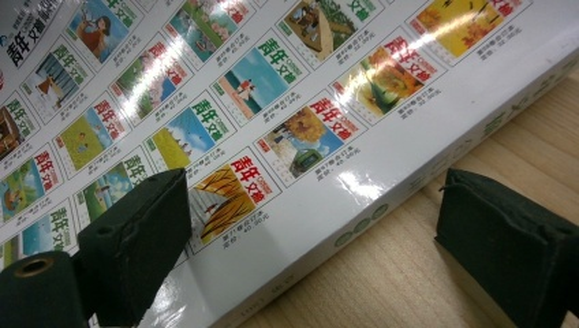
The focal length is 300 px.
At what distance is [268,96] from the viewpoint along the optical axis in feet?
0.38

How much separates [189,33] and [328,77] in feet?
0.26

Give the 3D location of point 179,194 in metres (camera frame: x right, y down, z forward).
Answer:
(-0.031, 0.009, 0.085)

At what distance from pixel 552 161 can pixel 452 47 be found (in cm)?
5.3

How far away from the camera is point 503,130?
114mm

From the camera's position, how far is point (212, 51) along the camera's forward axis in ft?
0.46

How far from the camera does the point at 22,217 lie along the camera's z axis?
5.51 inches

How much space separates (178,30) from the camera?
0.15 m

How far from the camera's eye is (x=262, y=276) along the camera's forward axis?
84 mm

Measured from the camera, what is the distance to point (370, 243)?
0.342 ft

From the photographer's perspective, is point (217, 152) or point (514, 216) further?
point (217, 152)

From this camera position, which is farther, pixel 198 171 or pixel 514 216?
pixel 198 171

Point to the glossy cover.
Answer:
(273, 123)

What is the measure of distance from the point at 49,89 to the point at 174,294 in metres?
0.15

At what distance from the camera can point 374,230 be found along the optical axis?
0.350ft

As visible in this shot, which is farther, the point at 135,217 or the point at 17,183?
the point at 17,183

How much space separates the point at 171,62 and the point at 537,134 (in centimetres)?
16.1

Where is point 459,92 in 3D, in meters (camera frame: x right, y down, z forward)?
(0.058, -0.024, 0.100)
